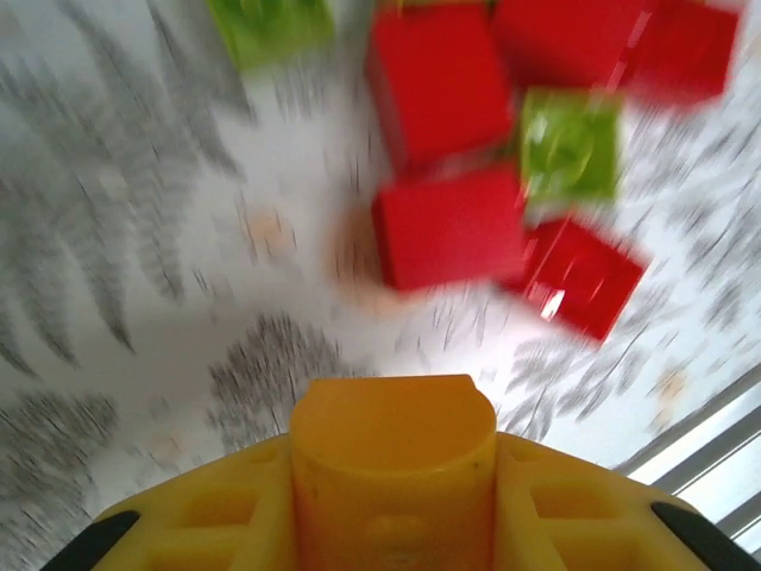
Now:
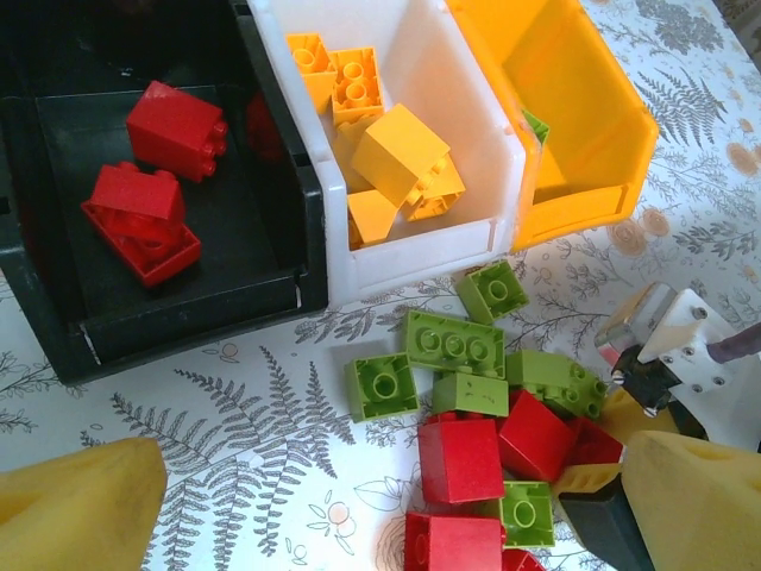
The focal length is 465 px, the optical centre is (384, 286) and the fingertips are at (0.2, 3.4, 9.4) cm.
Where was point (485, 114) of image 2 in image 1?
out of view
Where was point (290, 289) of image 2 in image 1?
out of view
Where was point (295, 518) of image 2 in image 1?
[198, 239]
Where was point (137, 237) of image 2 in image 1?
out of view
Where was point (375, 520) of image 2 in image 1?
[324, 221]
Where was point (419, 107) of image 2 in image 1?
out of view
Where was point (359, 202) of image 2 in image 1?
out of view
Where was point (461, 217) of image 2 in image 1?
out of view
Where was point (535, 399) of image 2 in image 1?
out of view
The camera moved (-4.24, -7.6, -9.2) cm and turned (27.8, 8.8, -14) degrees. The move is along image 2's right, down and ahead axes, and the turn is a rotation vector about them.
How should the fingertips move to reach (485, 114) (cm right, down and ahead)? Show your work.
Same point in image 1: out of view, so can't triangulate
Estimated depth ≈ 26.1 cm
Right of the camera = (x − centre x) × depth ÷ focal length = (485 − 384) × 26.1 ÷ 465 = 5.7 cm
Down from the camera = (y − centre y) × depth ÷ focal length = (114 − 286) × 26.1 ÷ 465 = -9.7 cm
From the fingertips = (right, down, depth) − fingertips = (5.7, -9.7, 26.1) − (0.2, 3.4, 9.4) = (5.5, -13.1, 16.7) cm
Between the fingers? no
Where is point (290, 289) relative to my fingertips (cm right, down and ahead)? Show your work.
Same point in image 1: out of view, so can't triangulate
Estimated depth ≈ 22.3 cm
Right of the camera = (x − centre x) × depth ÷ focal length = (290 − 384) × 22.3 ÷ 465 = -4.5 cm
Down from the camera = (y − centre y) × depth ÷ focal length = (289 − 286) × 22.3 ÷ 465 = 0.1 cm
From the fingertips = (right, down, depth) − fingertips = (-4.5, 0.1, 22.3) − (0.2, 3.4, 9.4) = (-4.7, -3.3, 12.9) cm
Between the fingers? no
